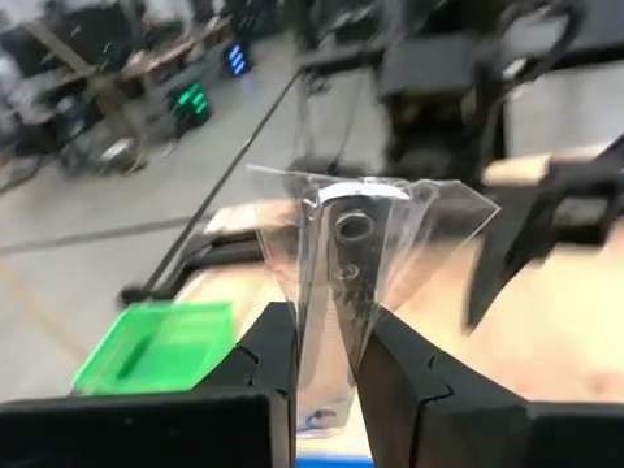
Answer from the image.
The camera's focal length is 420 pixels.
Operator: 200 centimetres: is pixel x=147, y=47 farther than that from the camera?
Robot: Yes
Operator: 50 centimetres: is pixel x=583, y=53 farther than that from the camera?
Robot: Yes
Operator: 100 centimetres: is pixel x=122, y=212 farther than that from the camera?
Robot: Yes
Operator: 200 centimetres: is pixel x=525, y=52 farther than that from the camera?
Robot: No
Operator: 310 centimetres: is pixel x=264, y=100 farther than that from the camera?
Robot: Yes
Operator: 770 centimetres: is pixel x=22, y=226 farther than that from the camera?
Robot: No
